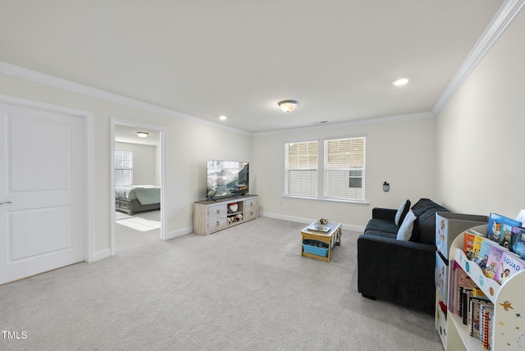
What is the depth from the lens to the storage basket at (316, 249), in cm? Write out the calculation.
Opposite edges: (301, 245), (328, 251)
Physical size across the line of sight: about 42.3 cm
Size in pixels = sqrt((328 - 301)^2 + (251 - 245)^2) = 28 px
Focal length: about 210 px
Depth = focal length * physical size / size in pixels = 210 * 42.3 / 28 = 317.2 cm
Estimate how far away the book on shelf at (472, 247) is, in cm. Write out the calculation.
Opposite edges: (476, 232), (468, 258)
Physical size across the line of sight: about 17.4 cm
Size in pixels = sqrt((476 - 468)^2 + (258 - 232)^2) = 27 px
Depth = focal length * physical size / size in pixels = 210 * 17.4 / 27 = 135.3 cm
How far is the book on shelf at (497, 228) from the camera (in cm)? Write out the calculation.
Opposite edges: (488, 215), (520, 225)
Physical size across the line of sight: about 19.4 cm
Size in pixels = sqrt((520 - 488)^2 + (225 - 215)^2) = 34 px
Depth = focal length * physical size / size in pixels = 210 * 19.4 / 34 = 119.8 cm
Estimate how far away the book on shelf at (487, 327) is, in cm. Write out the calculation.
Opposite edges: (489, 303), (488, 350)
Physical size across the line of sight: about 26.1 cm
Size in pixels = sqrt((489 - 488)^2 + (350 - 303)^2) = 47 px
Depth = focal length * physical size / size in pixels = 210 * 26.1 / 47 = 116.6 cm
